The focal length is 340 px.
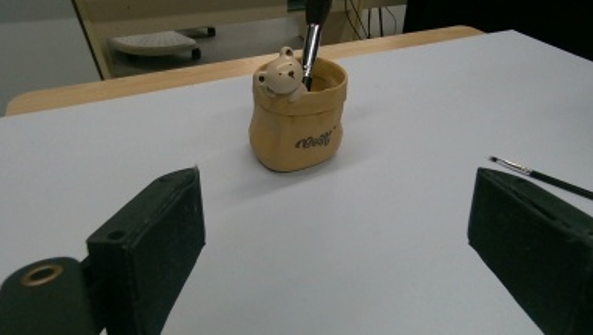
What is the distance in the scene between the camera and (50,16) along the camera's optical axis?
44.62 inches

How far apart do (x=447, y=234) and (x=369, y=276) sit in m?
0.075

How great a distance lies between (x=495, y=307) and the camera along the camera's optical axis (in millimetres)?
213

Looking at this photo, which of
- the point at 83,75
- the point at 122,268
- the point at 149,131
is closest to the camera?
the point at 122,268

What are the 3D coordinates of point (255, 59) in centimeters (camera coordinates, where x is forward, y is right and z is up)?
(52.8, -6.4, 16.8)

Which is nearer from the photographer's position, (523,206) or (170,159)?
(523,206)

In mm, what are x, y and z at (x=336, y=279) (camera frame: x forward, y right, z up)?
(225, 27, -75)

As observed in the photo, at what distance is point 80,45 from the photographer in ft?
4.018

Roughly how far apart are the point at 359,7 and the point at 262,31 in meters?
0.793

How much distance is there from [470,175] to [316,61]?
176 millimetres

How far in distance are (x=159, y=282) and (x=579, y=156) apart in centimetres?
41.5

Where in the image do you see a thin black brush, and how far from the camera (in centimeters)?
[559,184], 30.0 centimeters

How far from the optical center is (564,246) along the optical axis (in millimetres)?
64

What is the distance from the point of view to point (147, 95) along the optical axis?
393mm

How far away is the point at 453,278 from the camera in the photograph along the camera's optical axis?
0.228 m

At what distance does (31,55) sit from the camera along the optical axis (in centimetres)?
117.4

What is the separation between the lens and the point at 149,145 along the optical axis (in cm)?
32.6

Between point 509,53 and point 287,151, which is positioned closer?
point 287,151
